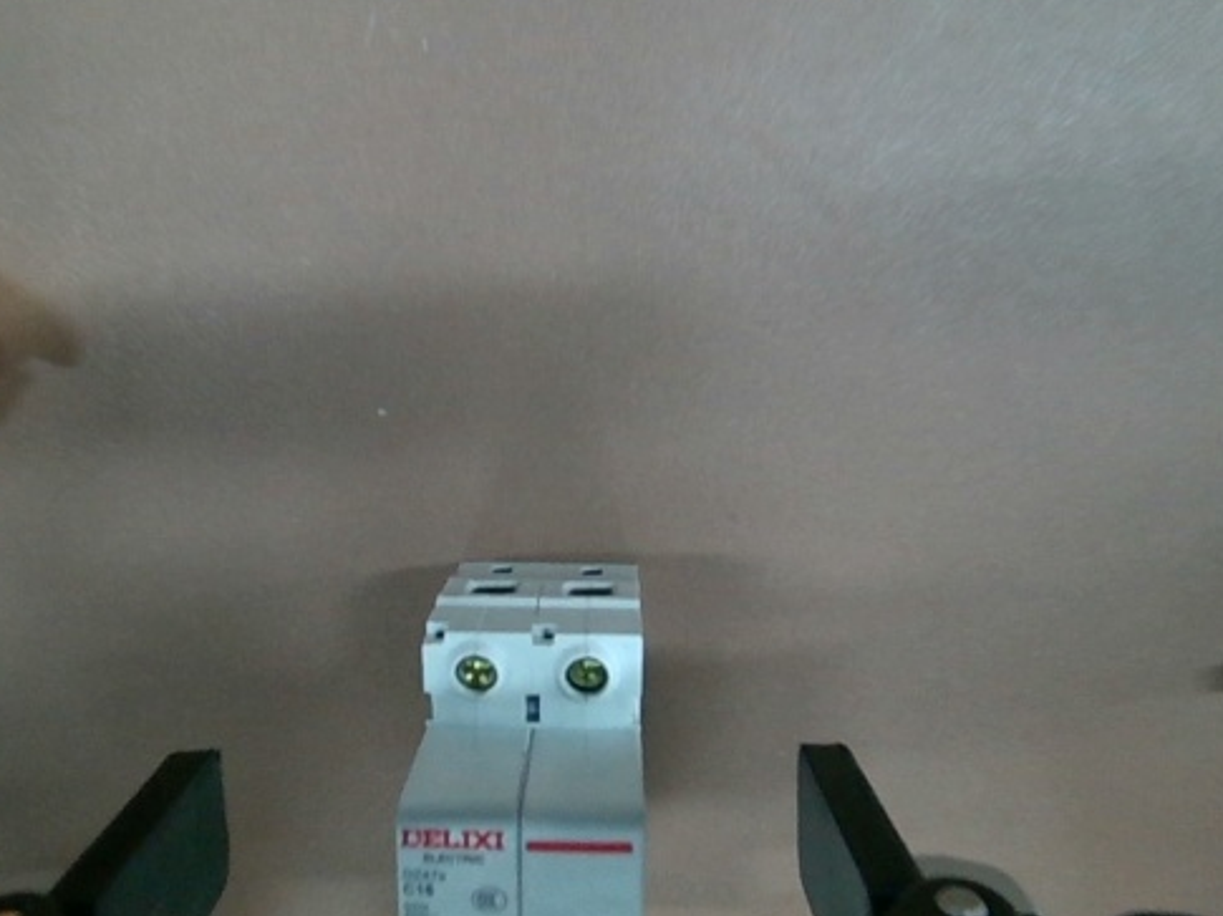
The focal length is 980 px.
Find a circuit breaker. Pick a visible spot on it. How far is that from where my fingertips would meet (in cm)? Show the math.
Where the fingertips would meet: at (511, 765), depth: about 16.4 cm
Circuit breaker: at (533, 798), depth: about 14.3 cm
Ahead = object depth - fingertip depth = 14.3 - 16.4 = -2.1 cm
Right of the fingertips: about 0.5 cm
Down from the fingertips: about -0.3 cm
Distance = sqrt(ahead^2 + right^2 + down^2) = sqrt((-2.1)^2 + 0.5^2 + (-0.3)^2) = 2.2 cm
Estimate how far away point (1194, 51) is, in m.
0.17
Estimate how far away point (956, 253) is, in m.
0.18
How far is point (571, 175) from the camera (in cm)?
18.2
